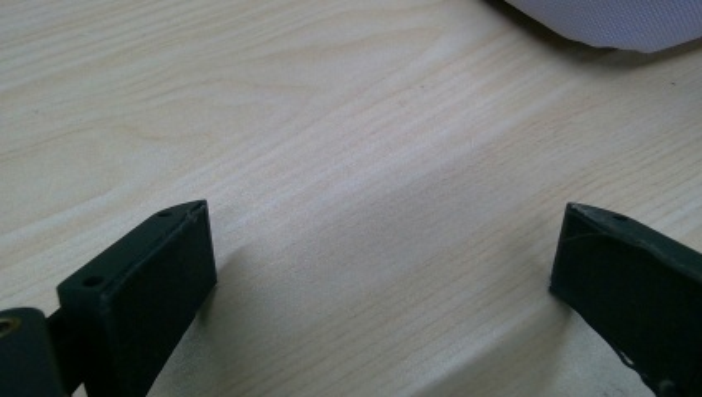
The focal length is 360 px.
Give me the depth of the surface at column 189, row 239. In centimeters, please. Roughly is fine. 8 cm
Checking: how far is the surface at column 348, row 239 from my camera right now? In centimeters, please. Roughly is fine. 11 cm
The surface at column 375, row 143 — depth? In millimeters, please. 120 mm
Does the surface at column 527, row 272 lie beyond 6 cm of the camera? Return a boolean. true
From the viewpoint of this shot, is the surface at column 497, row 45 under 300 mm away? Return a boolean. true
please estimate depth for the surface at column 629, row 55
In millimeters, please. 136 mm
